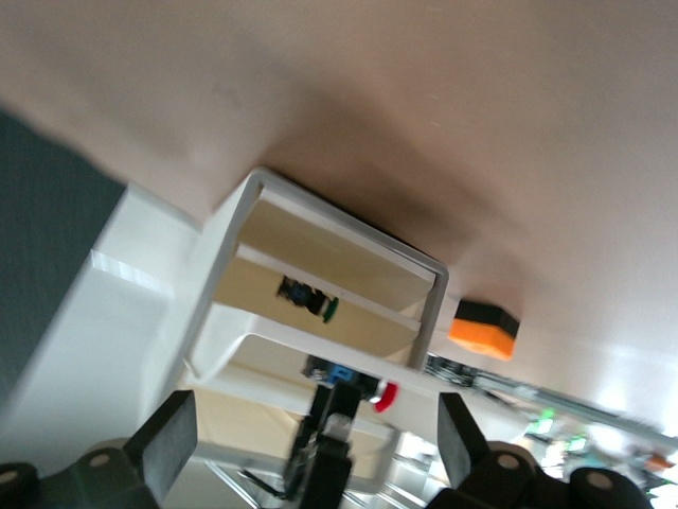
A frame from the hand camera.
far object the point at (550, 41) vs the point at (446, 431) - the point at (550, 41)
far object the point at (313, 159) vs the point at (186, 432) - the point at (313, 159)
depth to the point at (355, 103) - 27.8 cm
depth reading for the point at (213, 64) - 29.6 cm
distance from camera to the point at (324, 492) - 29.1 cm
